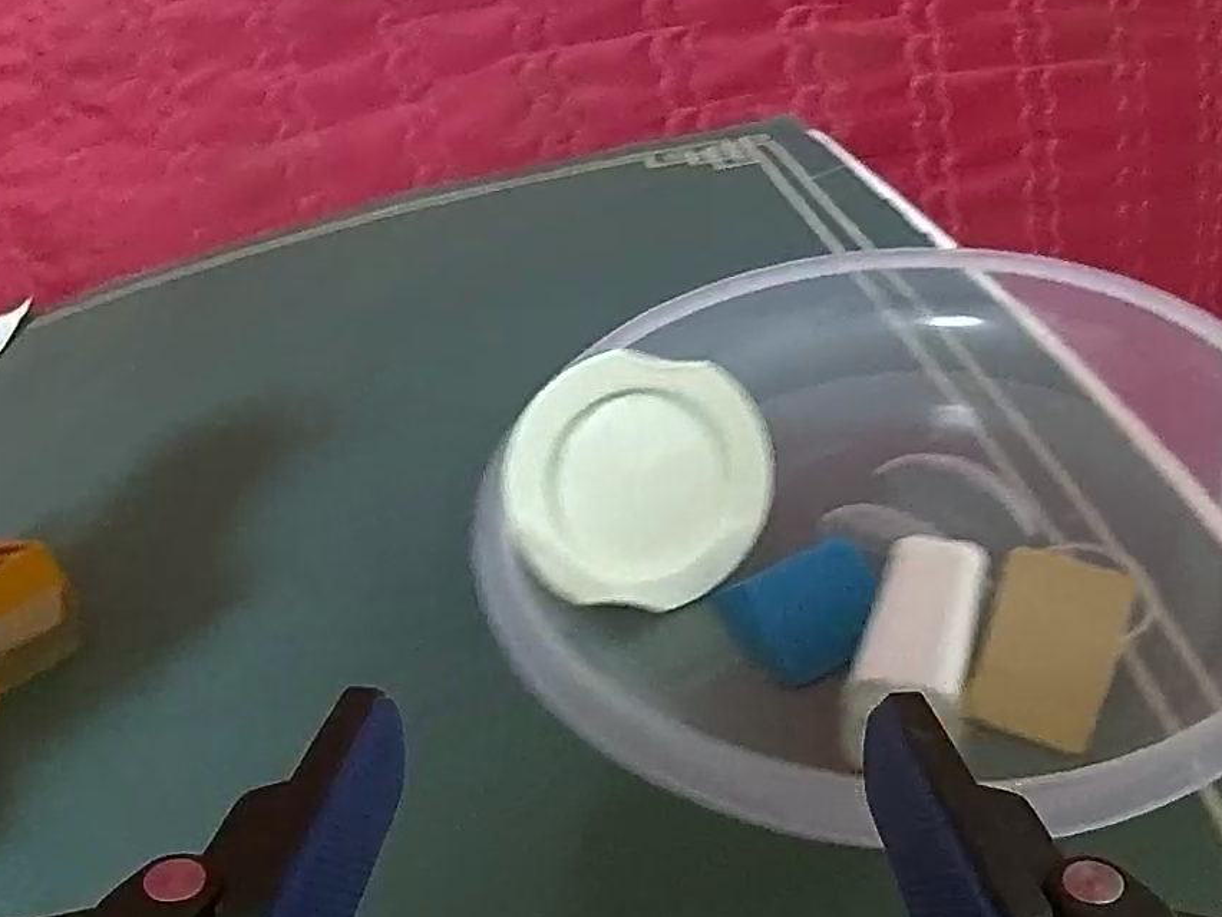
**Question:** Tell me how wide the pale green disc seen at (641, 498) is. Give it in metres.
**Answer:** I'd put it at 0.069 metres.

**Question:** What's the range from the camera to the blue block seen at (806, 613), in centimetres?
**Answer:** Looks like 19.8 centimetres.

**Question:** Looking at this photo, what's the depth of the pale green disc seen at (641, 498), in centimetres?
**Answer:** 22.2 centimetres or so.

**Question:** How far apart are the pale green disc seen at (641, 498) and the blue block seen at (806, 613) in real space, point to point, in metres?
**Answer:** That's roughly 0.051 metres.

